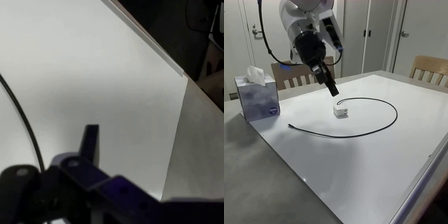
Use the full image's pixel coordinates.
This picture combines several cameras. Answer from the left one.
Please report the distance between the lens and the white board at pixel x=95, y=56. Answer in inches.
14.3 inches.
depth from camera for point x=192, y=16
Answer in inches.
I'd estimate 100.3 inches.
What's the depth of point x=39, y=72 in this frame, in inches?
It's about 12.1 inches away.
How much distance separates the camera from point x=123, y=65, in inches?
The camera is 15.4 inches from point x=123, y=65.
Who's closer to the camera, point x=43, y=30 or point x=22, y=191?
That would be point x=22, y=191.
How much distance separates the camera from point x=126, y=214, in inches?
3.2 inches or so.
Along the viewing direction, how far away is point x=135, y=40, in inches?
Approximately 16.6 inches.
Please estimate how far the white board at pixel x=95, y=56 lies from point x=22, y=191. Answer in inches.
That's roughly 11.1 inches.
